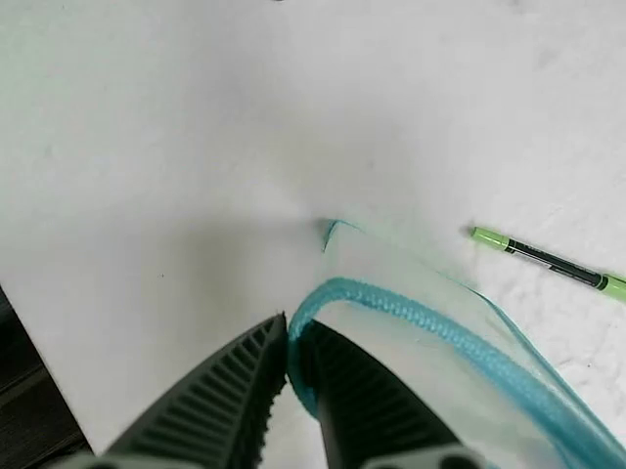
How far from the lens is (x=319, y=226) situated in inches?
12.10

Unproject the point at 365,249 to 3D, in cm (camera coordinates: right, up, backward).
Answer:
(3.6, -0.9, -30.1)

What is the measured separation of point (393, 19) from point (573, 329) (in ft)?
0.861

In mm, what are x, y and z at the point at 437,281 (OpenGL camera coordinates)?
(84, -31, -298)

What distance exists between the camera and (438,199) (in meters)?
0.314

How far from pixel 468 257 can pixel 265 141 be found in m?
0.165

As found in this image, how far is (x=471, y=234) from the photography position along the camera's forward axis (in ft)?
1.018

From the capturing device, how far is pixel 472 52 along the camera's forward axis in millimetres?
340

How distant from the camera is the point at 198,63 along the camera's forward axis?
0.325 m

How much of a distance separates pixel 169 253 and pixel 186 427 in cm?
22.7

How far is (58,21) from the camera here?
324 mm

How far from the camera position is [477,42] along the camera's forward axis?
34.1 centimetres

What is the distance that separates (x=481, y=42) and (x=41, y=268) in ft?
1.176

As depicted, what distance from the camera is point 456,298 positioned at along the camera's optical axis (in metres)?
0.293

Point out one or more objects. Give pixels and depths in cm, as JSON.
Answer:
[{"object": "pen", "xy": [548, 262], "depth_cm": 30.7}]
